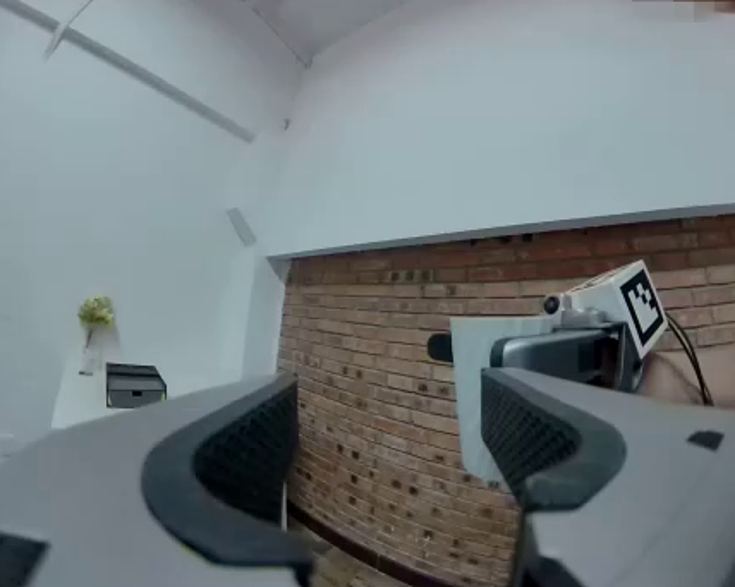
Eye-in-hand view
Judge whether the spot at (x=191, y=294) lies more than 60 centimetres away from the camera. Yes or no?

yes

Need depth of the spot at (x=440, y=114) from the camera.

I'd say 84.4 centimetres.

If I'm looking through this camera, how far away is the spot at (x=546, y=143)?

Around 60.6 centimetres.

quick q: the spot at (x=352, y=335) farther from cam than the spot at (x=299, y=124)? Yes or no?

no

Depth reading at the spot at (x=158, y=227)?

About 106.8 centimetres.

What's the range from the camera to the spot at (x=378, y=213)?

Around 95.7 centimetres.

